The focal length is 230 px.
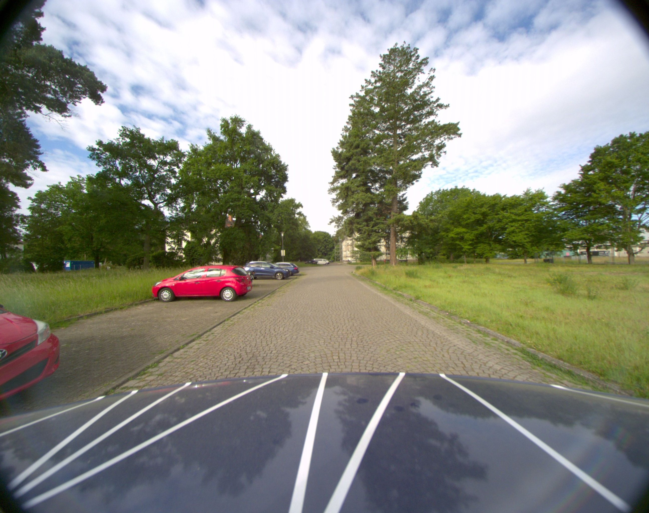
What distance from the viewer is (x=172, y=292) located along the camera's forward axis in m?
9.13

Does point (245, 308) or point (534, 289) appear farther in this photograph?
point (534, 289)

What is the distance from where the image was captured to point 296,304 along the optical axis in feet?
28.8

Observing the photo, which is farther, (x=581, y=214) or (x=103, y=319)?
(x=581, y=214)

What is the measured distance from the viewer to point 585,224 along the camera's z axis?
76.7ft

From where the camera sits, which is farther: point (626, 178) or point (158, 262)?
point (158, 262)

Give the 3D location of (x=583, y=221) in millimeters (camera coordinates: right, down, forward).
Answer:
(23470, -3456, 20745)

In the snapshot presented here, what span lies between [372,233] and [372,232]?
0.44 m

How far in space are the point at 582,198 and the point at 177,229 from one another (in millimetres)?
41150

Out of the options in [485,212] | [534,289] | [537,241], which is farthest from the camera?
[485,212]

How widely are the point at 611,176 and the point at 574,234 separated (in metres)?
5.05

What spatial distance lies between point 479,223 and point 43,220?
2664 inches

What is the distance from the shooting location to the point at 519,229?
30019 millimetres

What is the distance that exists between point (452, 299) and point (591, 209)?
27.1m

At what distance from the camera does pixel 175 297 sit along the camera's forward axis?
30.0ft

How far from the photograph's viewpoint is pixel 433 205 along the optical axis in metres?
51.0

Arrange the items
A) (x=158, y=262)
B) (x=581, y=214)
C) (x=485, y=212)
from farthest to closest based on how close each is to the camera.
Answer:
1. (x=158, y=262)
2. (x=485, y=212)
3. (x=581, y=214)

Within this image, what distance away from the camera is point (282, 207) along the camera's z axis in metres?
40.2

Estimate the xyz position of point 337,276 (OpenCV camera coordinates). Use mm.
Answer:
(1139, 1694, 22523)

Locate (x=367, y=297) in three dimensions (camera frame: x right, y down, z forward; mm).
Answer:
(1854, 1675, 10041)

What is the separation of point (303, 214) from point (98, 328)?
71.8 metres

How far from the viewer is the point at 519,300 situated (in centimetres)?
787

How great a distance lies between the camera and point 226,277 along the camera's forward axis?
30.5 feet
